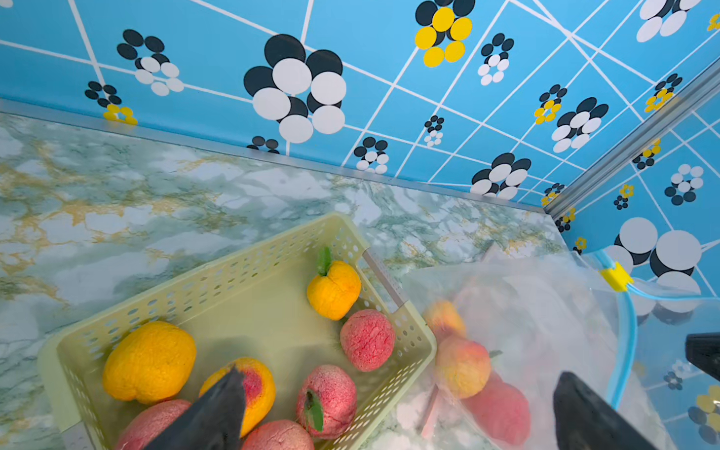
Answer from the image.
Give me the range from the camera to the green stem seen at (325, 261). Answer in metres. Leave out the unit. 0.443
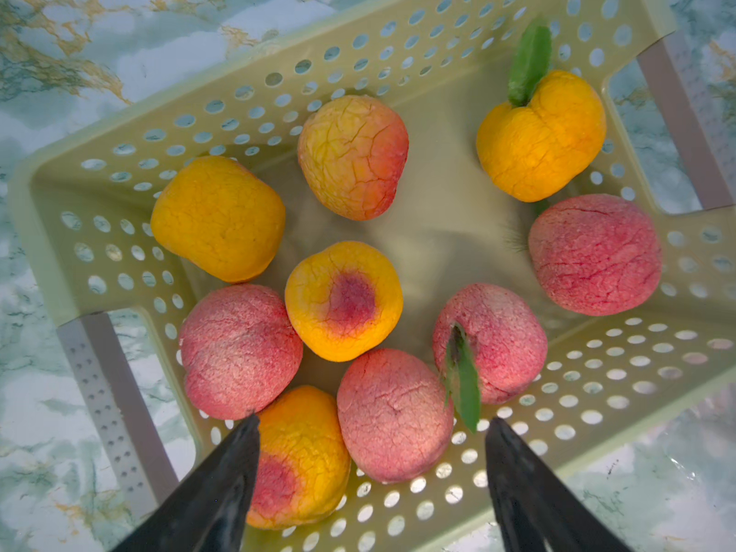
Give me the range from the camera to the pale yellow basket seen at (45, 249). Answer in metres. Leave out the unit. 0.125
